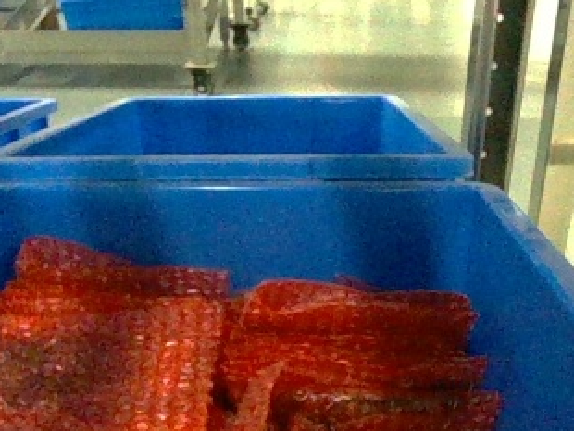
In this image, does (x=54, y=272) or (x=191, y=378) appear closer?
(x=191, y=378)

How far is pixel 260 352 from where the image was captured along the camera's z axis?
417mm

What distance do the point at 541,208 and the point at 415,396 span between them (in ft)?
1.456

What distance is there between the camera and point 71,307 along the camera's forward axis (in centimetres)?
45.6

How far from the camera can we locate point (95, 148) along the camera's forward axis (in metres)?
0.772

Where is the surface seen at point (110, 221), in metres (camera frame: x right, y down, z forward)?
(-0.121, 0.005, 0.517)

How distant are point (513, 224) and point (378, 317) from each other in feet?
0.304

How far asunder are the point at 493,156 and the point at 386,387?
451mm

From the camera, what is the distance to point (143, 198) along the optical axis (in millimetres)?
514

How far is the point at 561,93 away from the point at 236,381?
50.9cm

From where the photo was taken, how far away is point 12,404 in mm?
377

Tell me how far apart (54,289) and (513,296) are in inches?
10.97

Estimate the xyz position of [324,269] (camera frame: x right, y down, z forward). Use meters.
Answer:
(0.027, 0.039, 0.524)

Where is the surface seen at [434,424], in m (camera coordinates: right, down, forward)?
(0.082, 0.117, 0.402)

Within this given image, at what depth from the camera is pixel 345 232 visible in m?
0.518

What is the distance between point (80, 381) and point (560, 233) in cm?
58.0

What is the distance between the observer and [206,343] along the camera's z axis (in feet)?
1.346

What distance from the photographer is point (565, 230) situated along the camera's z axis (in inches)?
31.38

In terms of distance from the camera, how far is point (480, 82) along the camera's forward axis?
78.5 centimetres
